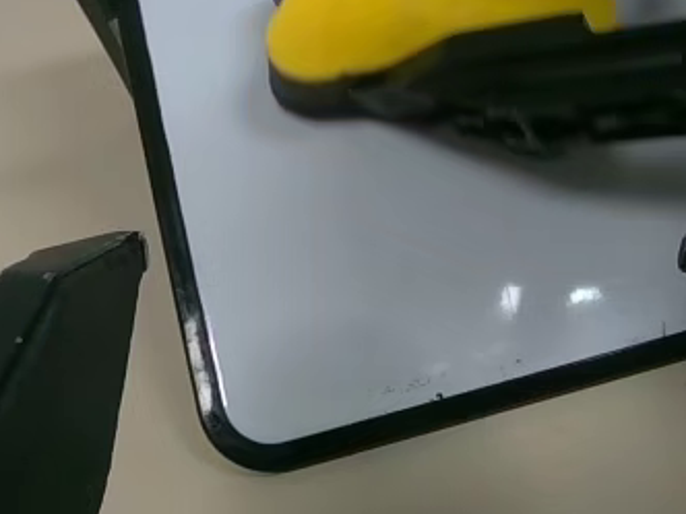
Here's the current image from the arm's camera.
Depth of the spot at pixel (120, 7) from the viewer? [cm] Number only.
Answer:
17.8
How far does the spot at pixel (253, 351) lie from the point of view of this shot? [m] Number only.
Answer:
0.158
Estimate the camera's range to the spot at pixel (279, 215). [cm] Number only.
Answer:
16.6
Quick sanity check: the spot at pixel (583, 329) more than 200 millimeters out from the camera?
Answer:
Nope.
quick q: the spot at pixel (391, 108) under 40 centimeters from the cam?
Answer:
Yep.
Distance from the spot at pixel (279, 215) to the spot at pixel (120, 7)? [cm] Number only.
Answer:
6.1
